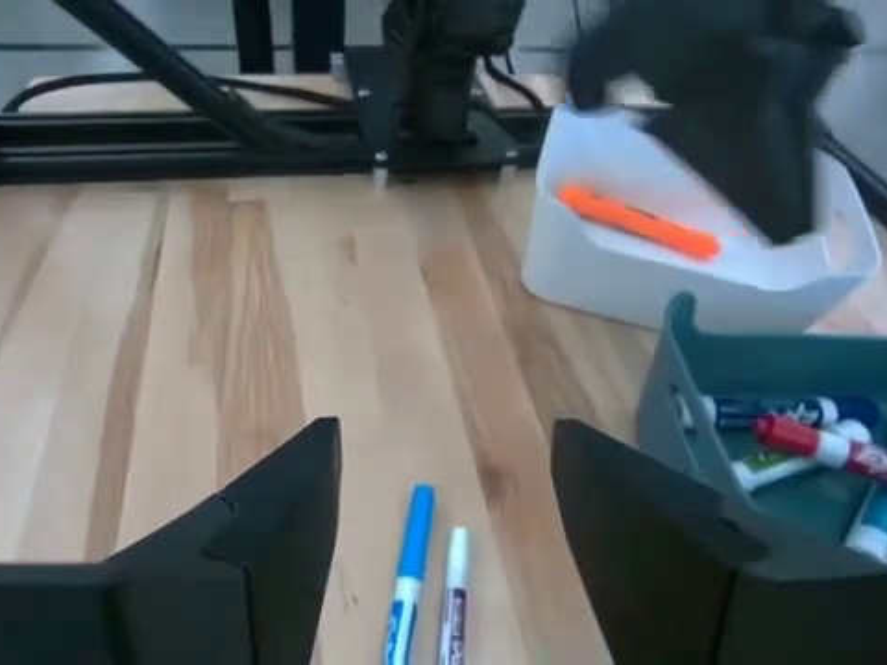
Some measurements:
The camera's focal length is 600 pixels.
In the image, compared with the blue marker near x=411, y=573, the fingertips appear higher.
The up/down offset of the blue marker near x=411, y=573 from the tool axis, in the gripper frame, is 137 mm down.
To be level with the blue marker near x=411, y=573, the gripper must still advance 117 mm.
